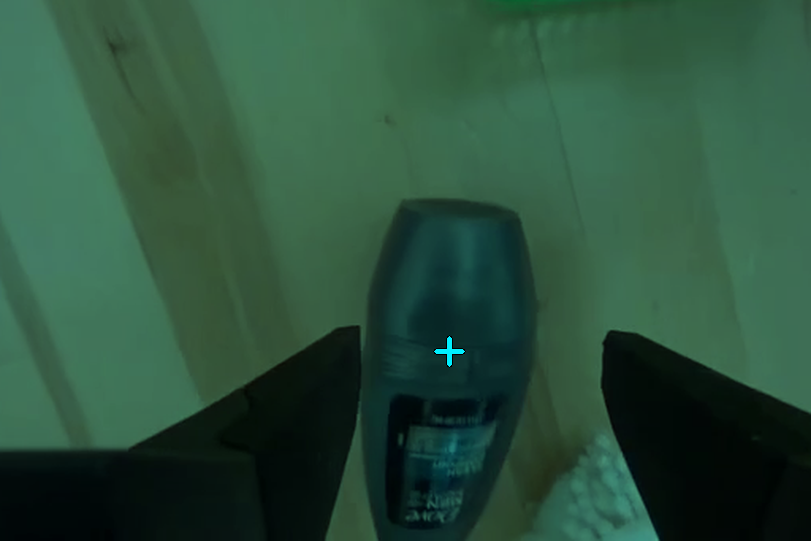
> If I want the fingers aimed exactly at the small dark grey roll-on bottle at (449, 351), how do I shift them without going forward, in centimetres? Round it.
left by 1, down by 1
